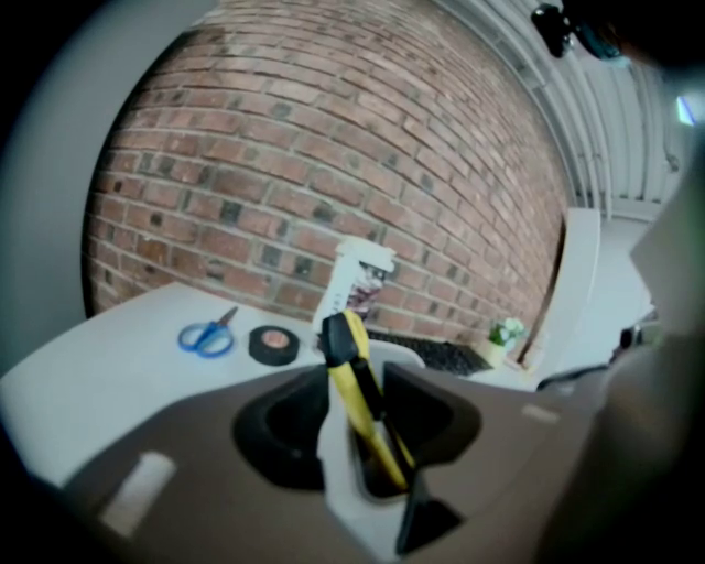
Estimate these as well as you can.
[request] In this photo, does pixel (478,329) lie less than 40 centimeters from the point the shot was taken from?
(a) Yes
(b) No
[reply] b
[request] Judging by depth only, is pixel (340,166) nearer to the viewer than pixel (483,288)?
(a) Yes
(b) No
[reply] a
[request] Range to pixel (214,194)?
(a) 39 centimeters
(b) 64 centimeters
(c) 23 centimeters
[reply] c
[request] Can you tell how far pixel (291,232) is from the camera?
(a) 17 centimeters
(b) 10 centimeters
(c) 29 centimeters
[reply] c
